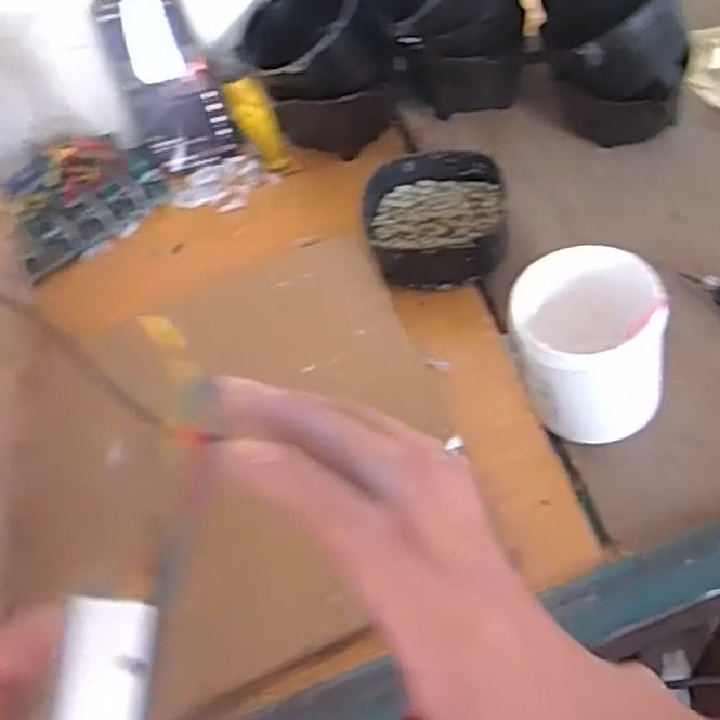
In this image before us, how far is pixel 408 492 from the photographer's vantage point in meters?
0.26

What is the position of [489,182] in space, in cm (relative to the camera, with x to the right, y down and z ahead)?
(11.4, -15.4, 69.8)

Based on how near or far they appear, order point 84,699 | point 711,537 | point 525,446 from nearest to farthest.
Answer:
point 84,699 < point 711,537 < point 525,446

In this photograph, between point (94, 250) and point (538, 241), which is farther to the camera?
point (94, 250)

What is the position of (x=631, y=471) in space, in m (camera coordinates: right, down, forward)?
(0.186, 0.077, 0.534)

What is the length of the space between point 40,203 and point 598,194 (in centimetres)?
51.6

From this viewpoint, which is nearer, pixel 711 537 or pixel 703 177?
pixel 711 537

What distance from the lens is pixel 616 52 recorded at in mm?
648

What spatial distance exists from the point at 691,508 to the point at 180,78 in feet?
1.99

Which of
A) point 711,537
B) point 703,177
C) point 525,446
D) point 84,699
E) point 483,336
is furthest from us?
point 703,177

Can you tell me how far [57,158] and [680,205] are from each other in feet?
1.91

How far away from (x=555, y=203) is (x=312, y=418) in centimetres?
53.8

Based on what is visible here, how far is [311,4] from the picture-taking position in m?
0.78

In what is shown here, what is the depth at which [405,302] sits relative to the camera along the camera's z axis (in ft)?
2.16

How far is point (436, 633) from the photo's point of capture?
247 mm

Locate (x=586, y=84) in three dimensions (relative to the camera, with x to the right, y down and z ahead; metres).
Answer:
(0.197, -0.241, 0.683)

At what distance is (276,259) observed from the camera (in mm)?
705

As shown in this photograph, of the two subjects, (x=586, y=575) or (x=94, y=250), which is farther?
(x=94, y=250)

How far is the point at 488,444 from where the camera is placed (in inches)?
22.37

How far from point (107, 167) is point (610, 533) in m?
0.60

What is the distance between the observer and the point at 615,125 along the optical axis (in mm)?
706

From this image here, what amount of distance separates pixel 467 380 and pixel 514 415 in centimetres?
4.6

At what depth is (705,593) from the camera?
0.47m
